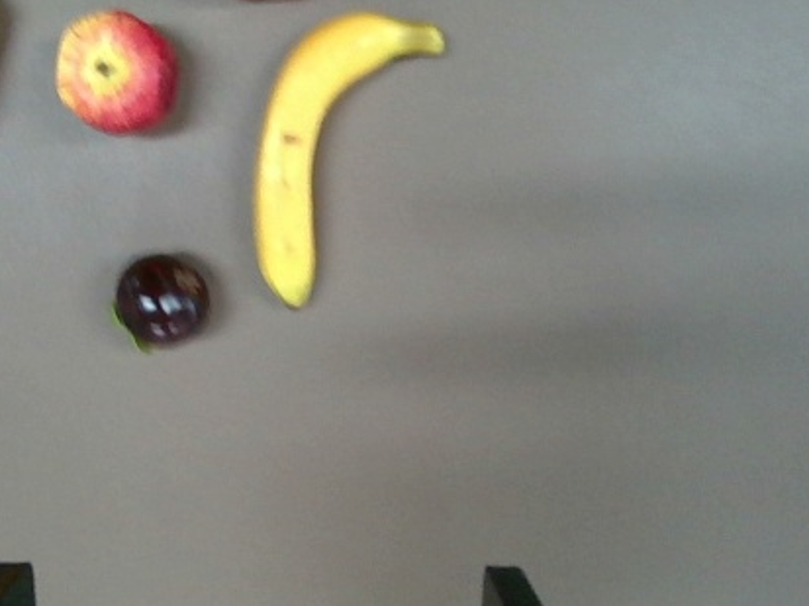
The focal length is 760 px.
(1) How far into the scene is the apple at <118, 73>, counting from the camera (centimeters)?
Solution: 42.8 centimeters
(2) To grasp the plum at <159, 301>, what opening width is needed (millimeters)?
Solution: 58 millimeters
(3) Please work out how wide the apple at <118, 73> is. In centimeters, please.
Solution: 6.8 centimeters
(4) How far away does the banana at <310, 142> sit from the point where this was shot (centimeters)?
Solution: 46.0 centimeters
